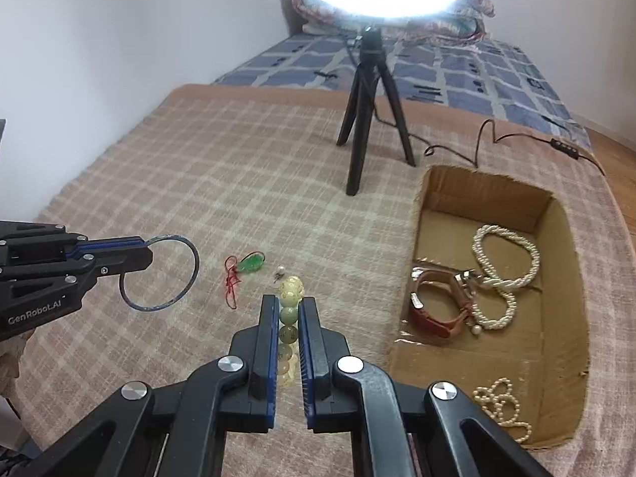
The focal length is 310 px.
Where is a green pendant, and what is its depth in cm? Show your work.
Position in the image: (253, 261)
Endpoints: (236, 271), (264, 257)
Size in the image = sqrt((264 - 236)^2 + (271 - 257)^2) = 31 px
True size ≈ 3.3 cm
Depth = focal length * true size / size in the image = 310 * 3.3 / 31 = 33.0 cm
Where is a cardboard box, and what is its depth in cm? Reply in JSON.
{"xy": [476, 195], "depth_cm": 29.3}
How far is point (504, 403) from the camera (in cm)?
17.0
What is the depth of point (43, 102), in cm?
40.3
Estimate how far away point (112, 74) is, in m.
0.518
